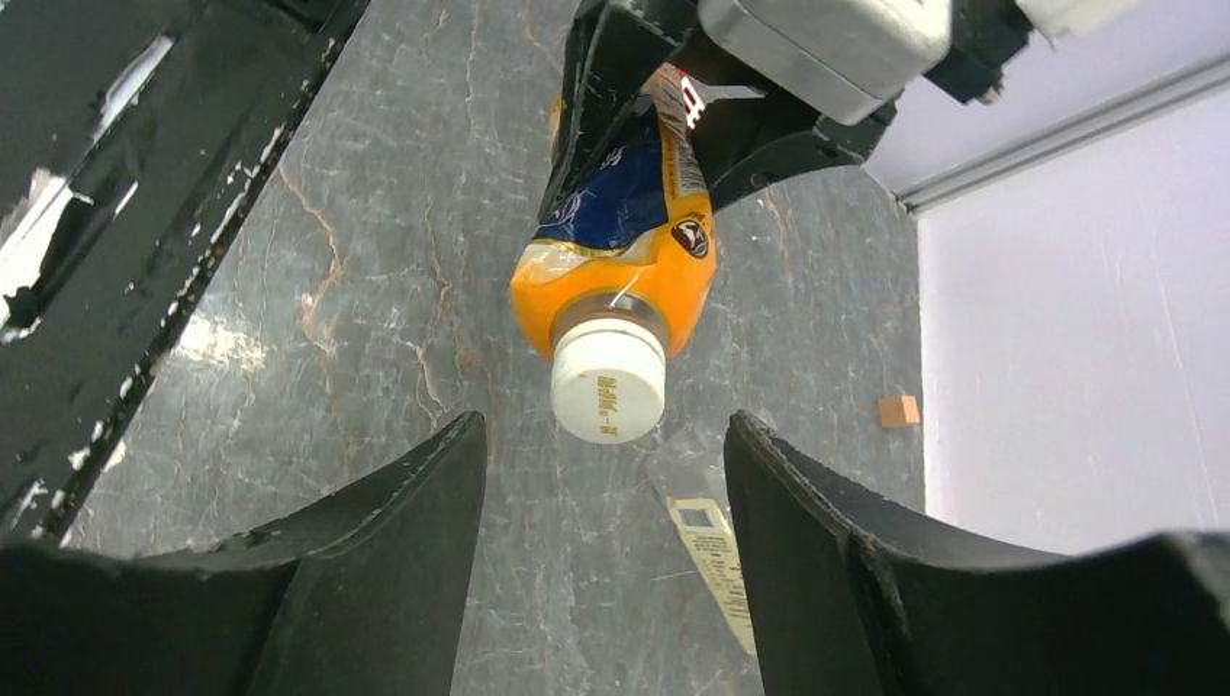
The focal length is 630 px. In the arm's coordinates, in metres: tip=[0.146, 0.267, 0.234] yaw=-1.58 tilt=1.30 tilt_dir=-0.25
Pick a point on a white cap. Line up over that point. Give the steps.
White cap: pixel (608, 370)
Spot straight below the gripper: (561, 431)
Offset right in the picture: about 0.001 m
Offset up in the picture: about 0.012 m
Picture right, in the arm's axes = (cos(yaw), sin(yaw)) = (cos(-1.58), sin(-1.58)) = (-0.009, -1.000)
Picture up, in the arm's axes = (-sin(yaw), cos(yaw)) = (1.000, -0.009)
Move = offset right * picture right + offset up * picture up = 0.001 * (-0.009, -1.000) + 0.012 * (1.000, -0.009) = (0.012, -0.001) m
New position = tip + move = (0.146, 0.267) + (0.012, -0.001) = (0.158, 0.266) m
Distance to move = sqrt(0.012^2 + (-0.001)^2) = 0.012 m
Lined up to begin with (within 0.02 m)? 0.012 < 0.02, so yes
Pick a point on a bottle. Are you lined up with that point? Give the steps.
Bottle: pixel (617, 264)
Spot straight below the gripper: (561, 431)
Offset right in the picture: about 0.013 m
Offset up in the picture: about 0.048 m
Picture right, in the arm's axes = (cos(yaw), sin(yaw)) = (cos(-1.58), sin(-1.58)) = (-0.009, -1.000)
Picture up, in the arm's axes = (-sin(yaw), cos(yaw)) = (1.000, -0.009)
Move = offset right * picture right + offset up * picture up = 0.013 * (-0.009, -1.000) + 0.048 * (1.000, -0.009) = (0.048, -0.013) m
New position = tip + move = (0.146, 0.267) + (0.048, -0.013) = (0.194, 0.254) m
Distance to move = sqrt(0.048^2 + (-0.013)^2) = 0.050 m
Lined up (within 0.02 m)? 0.050 >= 0.02, so no
